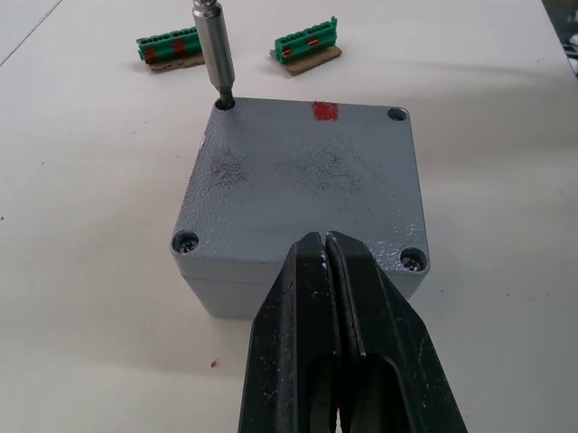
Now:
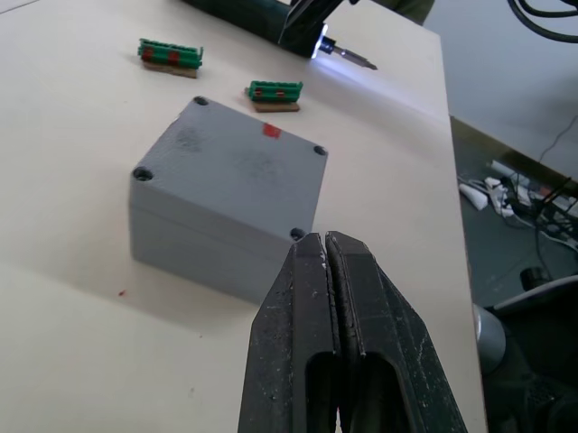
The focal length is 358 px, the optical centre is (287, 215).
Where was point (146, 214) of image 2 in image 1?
[208, 282]
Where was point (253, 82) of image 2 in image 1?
[277, 41]
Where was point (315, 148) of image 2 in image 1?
[390, 112]
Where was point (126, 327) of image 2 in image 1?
[231, 407]
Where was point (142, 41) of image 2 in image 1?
[139, 42]
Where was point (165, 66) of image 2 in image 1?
[175, 60]
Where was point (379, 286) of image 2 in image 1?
on the gripper
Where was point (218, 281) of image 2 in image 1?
hidden
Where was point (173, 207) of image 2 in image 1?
[236, 269]
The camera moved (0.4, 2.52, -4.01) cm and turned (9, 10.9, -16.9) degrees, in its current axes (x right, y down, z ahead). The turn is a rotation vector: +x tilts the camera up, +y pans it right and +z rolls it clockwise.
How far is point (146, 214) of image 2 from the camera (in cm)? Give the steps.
In image 1: (208, 282)
Lens distortion: small
With the camera's turn undone = (208, 282) rotated by (-9, -10.9, 16.9) degrees = (101, 309)
Parallax in y = 309 - 214 = 95 px
Pixels from centre = 309 - 215 = 94 px
Depth = (focal length · move down - pixels from centre · move ahead) / parallax = (358 · 2.52 - 94 · (-4.01)) / 95 = (902.16 - (-376.94)) / 95 = 1279.1 / 95 = 13.5 cm
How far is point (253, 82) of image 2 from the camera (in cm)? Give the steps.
In image 1: (277, 41)
Lens distortion: small
With the camera's turn undone = (277, 41) rotated by (-9, -10.9, 16.9) degrees = (252, 99)
Parallax in y = 99 - 82 = 17 px
Pixels from centre = 99 - 215 = -116 px
Depth = (focal length · move down - pixels from centre · move ahead) / parallax = (358 · 2.52 - (-116) · (-4.01)) / 17 = (902.16 - 465.16) / 17 = 437 / 17 = 25.7 cm
